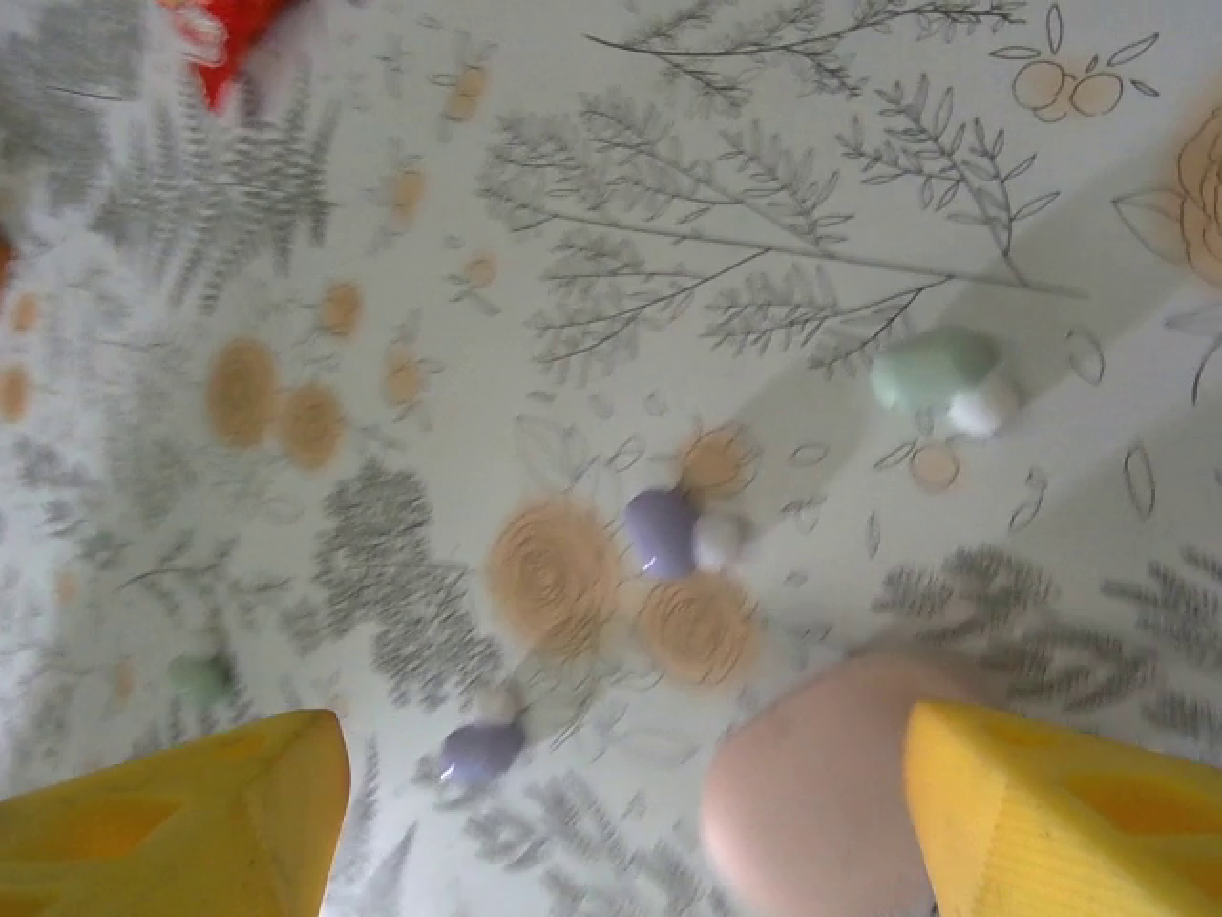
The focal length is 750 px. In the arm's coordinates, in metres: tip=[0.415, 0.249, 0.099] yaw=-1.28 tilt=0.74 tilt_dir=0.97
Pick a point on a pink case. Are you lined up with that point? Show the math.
Pink case: at (821, 793)
Where the gripper would land if lowered vertically: (805, 655)
Offset right in the image ~ 0.010 m
Offset up in the image ~ -0.020 m
Image right, in the arm's axes = (cos(yaw), sin(yaw)) = (cos(-1.28), sin(-1.28)) = (0.287, -0.958)
Image up, in the arm's axes = (-sin(yaw), cos(yaw)) = (0.958, 0.287)
Move = offset right * image right + offset up * image up = 0.010 * (0.287, -0.958) + (-0.020) * (0.958, 0.287) = (-0.016, -0.015) m
New position = tip + move = (0.415, 0.249) + (-0.016, -0.015) = (0.399, 0.234) m
Distance to move = sqrt((-0.016)**2 + (-0.015)**2) = 0.022 m
Lined up (within 0.02 m)? 0.022 >= 0.02, so no
